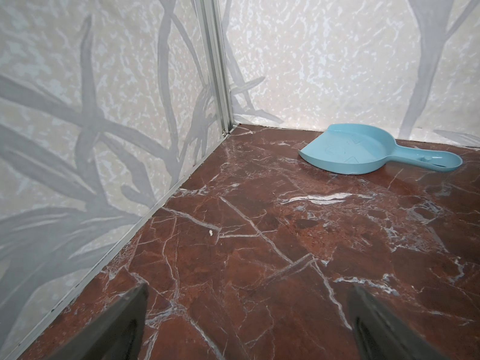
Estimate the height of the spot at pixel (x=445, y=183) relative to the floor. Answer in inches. 0.0 in.
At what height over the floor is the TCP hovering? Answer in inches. 4.3 in.
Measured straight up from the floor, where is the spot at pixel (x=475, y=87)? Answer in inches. 2.9 in.
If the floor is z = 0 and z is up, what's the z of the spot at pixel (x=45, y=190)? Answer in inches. 3.1 in.
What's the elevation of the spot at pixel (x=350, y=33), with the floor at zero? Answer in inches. 6.1 in.
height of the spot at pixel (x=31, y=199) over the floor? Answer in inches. 3.1 in.
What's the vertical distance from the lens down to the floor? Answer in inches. 8.2 in.
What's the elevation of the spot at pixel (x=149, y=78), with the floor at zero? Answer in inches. 5.4 in.
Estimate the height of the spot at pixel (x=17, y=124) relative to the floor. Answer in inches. 5.7 in.
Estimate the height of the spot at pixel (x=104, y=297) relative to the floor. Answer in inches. 0.0 in.
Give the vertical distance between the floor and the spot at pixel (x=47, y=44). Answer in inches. 7.9 in.
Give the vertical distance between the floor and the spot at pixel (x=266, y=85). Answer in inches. 2.8 in.
